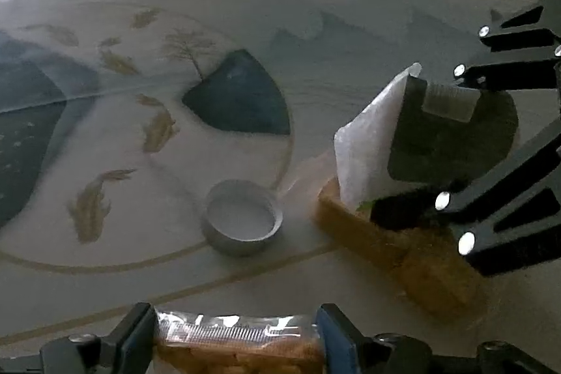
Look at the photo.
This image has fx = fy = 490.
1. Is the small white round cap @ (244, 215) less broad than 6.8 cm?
yes
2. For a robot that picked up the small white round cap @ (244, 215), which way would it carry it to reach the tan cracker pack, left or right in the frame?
right
